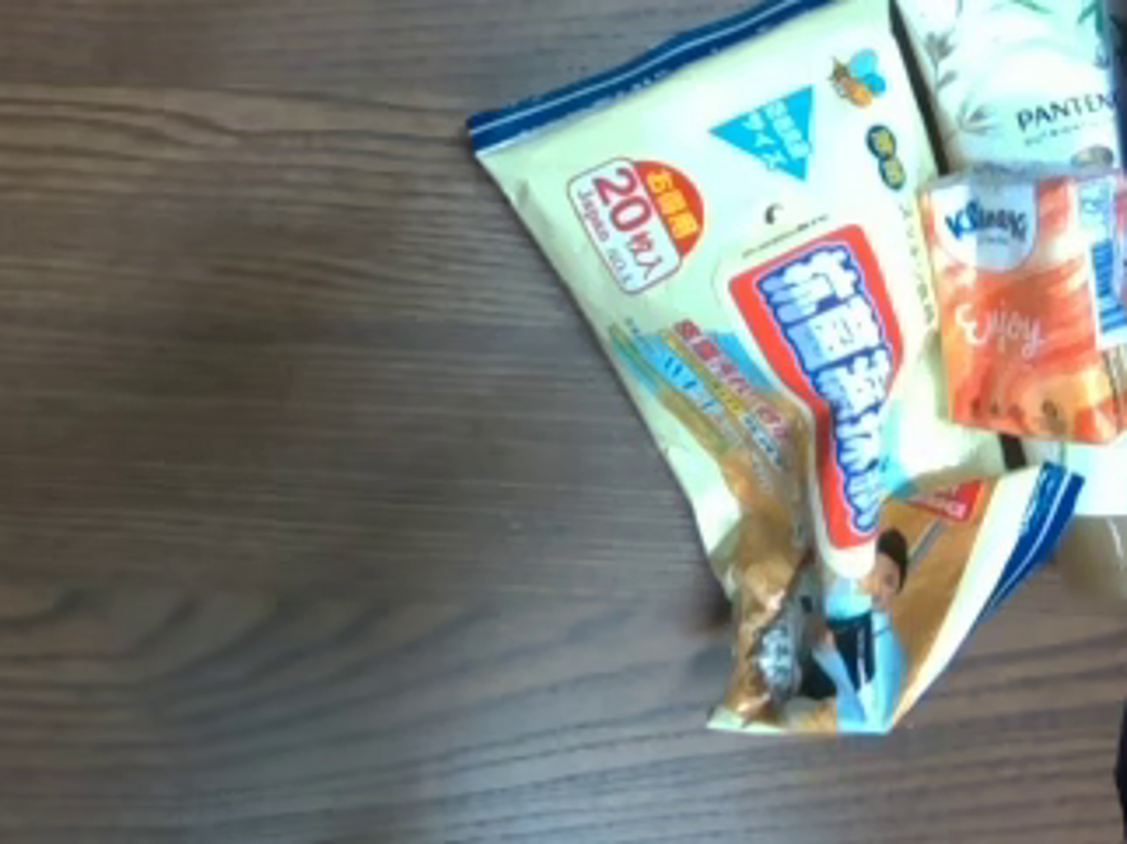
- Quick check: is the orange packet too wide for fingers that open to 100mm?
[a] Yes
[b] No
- b
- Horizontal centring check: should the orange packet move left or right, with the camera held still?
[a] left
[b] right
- a
